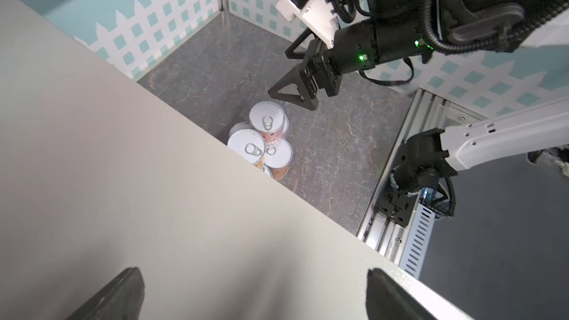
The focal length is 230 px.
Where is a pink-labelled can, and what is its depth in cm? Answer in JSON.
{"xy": [277, 159], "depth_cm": 49.5}
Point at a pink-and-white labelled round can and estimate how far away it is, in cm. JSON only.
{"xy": [266, 113], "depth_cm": 47.4}
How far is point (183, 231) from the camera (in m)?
0.14
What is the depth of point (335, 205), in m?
0.51
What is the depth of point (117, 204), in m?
0.15
